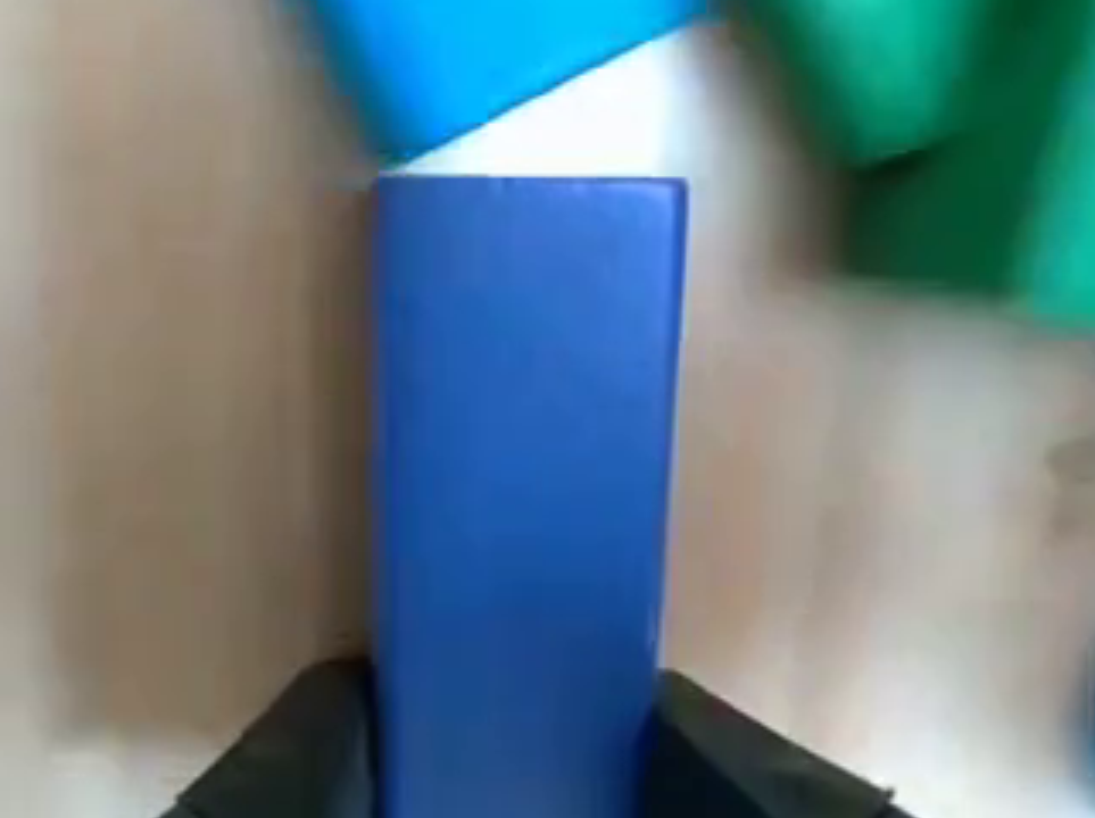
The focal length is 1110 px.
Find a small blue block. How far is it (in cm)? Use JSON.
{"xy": [482, 1], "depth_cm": 8.1}
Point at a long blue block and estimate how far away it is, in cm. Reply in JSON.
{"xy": [527, 264], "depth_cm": 8.4}
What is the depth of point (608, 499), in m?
0.089
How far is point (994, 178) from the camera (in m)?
0.084
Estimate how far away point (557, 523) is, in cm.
9.0
